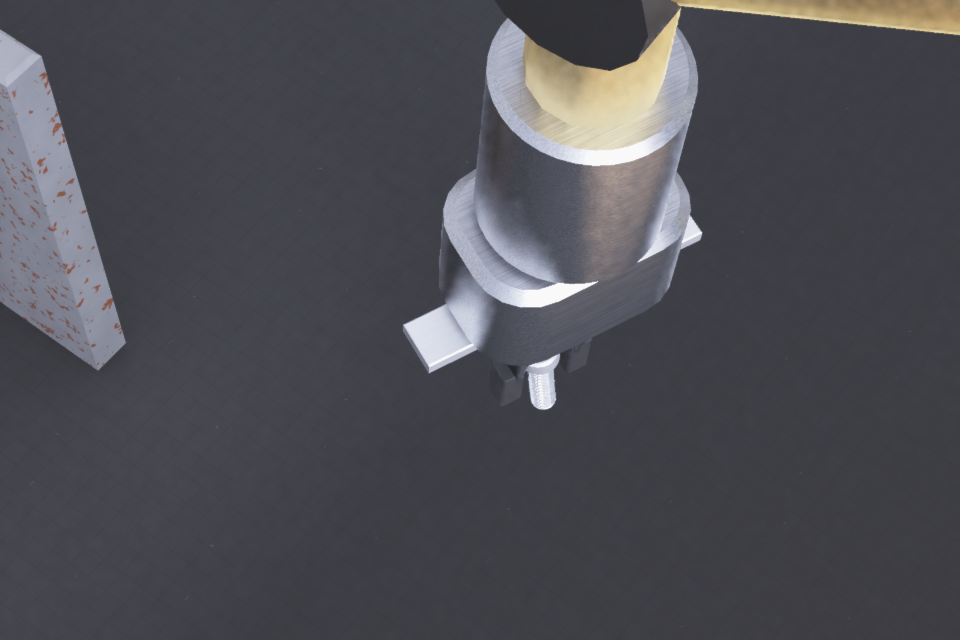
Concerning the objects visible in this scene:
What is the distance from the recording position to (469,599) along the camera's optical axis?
68.17 inches

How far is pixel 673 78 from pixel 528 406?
121.7 centimetres

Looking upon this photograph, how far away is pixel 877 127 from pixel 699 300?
0.841ft

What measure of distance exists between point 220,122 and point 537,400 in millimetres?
1221

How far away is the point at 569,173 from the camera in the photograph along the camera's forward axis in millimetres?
612

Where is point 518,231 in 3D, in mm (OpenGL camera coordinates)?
(12, 27, -653)

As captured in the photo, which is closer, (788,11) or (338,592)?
(788,11)

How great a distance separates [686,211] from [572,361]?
0.392ft

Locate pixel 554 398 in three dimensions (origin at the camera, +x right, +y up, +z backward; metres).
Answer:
(0.029, -0.030, -0.824)

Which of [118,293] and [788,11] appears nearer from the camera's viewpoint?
[788,11]

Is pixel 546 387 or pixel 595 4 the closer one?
pixel 595 4

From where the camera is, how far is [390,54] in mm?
2032

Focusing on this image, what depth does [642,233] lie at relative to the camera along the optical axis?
658mm

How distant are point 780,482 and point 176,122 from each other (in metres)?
0.654

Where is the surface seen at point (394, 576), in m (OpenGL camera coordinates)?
(-0.069, -0.208, -1.743)

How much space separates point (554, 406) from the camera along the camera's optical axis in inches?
71.87

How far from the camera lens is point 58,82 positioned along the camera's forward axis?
2020mm

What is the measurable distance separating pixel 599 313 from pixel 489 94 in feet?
0.374

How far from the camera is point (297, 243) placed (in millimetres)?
1918

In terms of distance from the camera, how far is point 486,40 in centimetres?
203.9

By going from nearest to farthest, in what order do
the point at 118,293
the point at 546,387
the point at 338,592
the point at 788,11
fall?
1. the point at 788,11
2. the point at 546,387
3. the point at 338,592
4. the point at 118,293

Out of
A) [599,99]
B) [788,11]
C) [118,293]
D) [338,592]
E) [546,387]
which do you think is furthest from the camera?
[118,293]

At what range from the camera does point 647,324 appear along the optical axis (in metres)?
1.868
